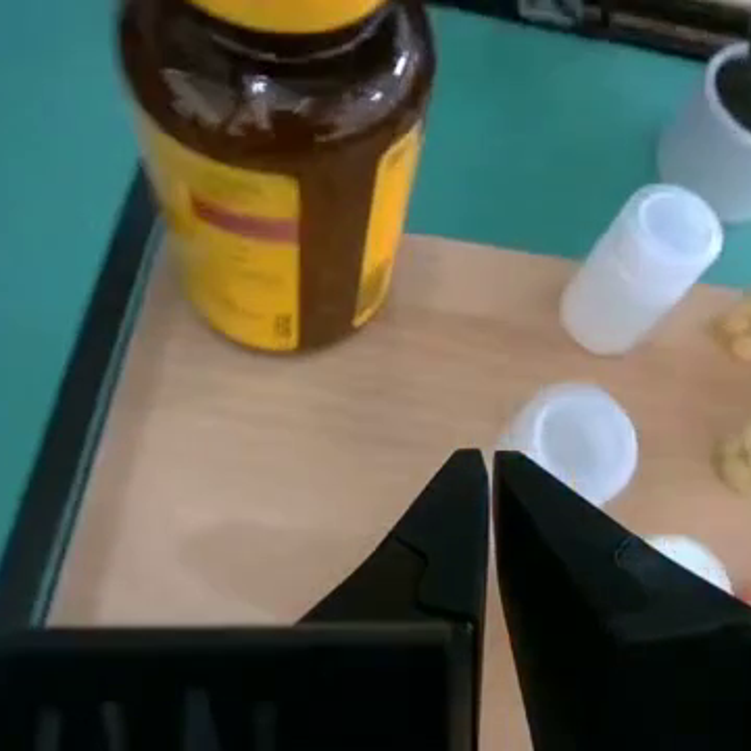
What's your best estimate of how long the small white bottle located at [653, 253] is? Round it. 6 cm
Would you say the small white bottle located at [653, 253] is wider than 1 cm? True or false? true
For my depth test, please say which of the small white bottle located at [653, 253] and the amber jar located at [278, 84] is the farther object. the small white bottle
